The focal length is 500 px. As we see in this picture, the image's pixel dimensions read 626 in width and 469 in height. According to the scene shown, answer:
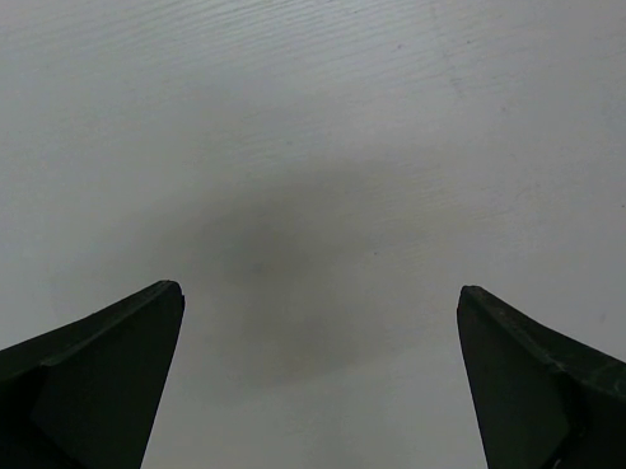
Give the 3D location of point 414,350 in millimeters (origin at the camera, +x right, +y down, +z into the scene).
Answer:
(70, 80, 341)

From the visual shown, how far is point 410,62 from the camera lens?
28.4 cm

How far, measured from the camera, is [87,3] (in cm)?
26.6

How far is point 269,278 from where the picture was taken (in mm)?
319

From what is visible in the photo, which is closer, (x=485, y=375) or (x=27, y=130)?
(x=485, y=375)

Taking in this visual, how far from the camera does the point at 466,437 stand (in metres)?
0.37

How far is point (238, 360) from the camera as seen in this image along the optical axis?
335 mm

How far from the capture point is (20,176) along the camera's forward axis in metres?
0.29

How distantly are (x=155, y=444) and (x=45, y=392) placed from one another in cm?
29.9

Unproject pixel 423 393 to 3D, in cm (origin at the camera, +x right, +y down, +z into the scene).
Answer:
(7.9, 11.3, 35.1)

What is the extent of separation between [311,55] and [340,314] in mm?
162

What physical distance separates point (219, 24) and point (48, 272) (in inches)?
7.08

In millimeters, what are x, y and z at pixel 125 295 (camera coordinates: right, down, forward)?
(-117, 38, 317)

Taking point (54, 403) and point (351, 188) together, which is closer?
point (54, 403)

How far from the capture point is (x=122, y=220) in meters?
0.30

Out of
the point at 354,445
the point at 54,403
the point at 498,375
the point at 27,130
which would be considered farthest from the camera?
the point at 354,445

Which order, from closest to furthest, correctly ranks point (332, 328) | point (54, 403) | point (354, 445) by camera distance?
point (54, 403), point (332, 328), point (354, 445)

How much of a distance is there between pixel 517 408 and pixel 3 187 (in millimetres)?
300

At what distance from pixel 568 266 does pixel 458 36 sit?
0.17m

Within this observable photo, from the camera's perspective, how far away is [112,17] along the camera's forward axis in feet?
0.88

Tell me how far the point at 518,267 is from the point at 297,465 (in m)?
0.21

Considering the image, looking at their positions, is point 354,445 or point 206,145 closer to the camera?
point 206,145

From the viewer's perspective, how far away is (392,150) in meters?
0.30
